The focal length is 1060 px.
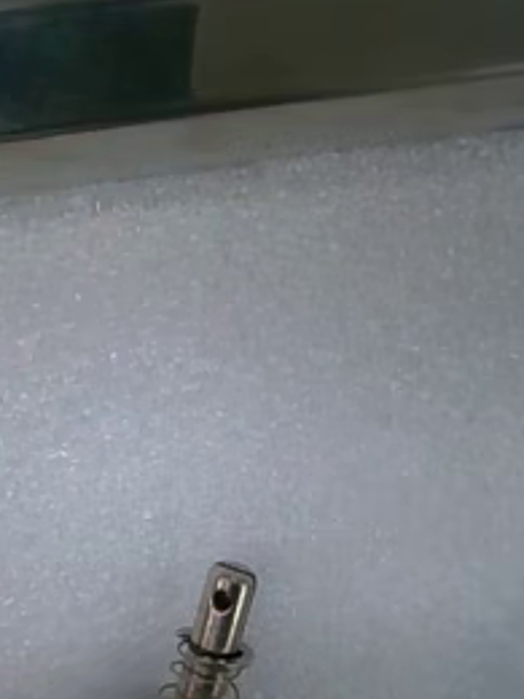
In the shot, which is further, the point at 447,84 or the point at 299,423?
the point at 299,423

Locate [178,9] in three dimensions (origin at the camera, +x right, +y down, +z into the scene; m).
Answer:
(-0.007, -0.027, 0.088)

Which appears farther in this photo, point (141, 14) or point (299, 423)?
point (299, 423)

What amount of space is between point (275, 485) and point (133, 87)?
5.4 centimetres

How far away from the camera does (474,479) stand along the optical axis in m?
0.130

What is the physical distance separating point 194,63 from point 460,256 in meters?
0.047

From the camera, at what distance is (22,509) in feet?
0.397

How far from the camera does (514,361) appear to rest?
12.8cm

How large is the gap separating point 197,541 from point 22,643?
2.5cm

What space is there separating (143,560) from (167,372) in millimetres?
23

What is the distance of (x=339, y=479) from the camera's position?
0.417 feet

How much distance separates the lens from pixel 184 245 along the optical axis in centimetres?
11.9

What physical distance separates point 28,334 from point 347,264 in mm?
37

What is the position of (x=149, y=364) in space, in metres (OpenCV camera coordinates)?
(-0.013, 0.002, 0.121)

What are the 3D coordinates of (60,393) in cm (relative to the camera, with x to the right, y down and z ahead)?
(-2.3, 0.5, 11.9)

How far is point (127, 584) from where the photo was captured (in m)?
0.125

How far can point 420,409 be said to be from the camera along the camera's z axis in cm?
12.7

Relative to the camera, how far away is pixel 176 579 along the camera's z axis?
0.413ft

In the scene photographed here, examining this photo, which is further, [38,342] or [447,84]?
[38,342]

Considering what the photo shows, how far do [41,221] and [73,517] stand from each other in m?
0.034

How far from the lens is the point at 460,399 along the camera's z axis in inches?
5.02
